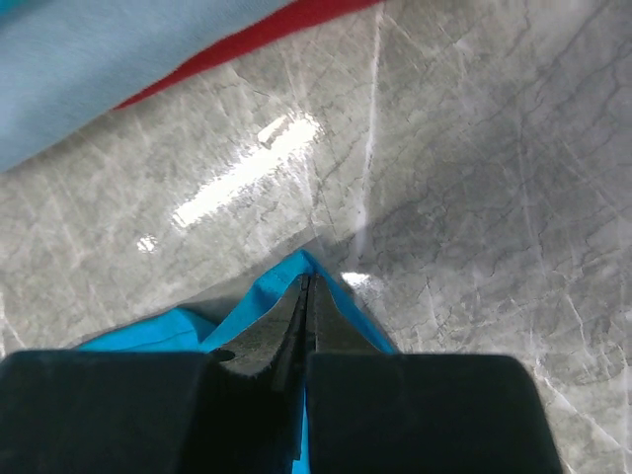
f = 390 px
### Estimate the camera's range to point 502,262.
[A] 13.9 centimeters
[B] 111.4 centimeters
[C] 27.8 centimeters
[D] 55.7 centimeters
[A]

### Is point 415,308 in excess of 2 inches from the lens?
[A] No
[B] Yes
[B]

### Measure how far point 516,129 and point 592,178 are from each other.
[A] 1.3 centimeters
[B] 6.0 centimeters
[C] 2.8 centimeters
[C]

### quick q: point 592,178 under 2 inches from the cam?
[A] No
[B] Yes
[A]

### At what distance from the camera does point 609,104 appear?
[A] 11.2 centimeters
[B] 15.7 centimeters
[A]

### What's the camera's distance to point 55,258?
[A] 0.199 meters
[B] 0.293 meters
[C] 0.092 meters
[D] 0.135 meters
[A]

